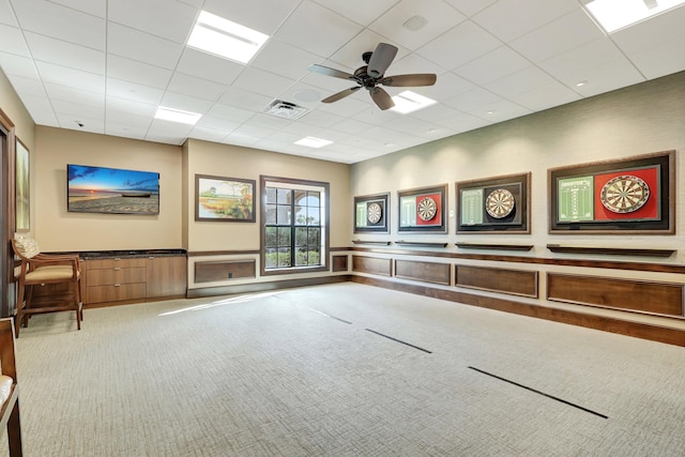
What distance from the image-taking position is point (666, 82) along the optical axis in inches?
155

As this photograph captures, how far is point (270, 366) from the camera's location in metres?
3.19

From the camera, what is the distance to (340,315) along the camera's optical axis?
5156 millimetres

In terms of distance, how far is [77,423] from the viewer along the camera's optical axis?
2244 mm

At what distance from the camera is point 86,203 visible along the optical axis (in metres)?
6.03

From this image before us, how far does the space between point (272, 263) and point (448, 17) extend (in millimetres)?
6106

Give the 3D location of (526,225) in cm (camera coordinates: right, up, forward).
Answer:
(302, 5, 526)

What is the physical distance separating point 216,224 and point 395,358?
16.2ft

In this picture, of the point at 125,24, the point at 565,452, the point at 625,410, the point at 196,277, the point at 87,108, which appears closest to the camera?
the point at 565,452

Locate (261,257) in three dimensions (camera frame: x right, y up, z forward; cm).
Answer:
(-186, -67, 738)

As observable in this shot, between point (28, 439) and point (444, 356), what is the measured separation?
3411 millimetres

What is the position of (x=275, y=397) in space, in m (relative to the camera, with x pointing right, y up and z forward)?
(-0.55, -1.38, 2.61)

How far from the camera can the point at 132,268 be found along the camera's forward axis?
5.98 meters

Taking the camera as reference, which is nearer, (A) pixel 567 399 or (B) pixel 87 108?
(A) pixel 567 399

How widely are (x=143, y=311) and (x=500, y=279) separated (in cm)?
609

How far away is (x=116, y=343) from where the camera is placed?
12.7 feet

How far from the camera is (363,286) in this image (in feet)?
26.2

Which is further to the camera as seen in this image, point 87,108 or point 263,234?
point 263,234

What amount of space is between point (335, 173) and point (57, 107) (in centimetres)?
565

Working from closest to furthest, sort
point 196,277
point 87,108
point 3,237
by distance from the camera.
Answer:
point 3,237 → point 87,108 → point 196,277

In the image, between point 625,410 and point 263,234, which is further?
point 263,234

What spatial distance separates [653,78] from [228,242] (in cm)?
735

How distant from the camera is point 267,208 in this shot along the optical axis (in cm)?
765
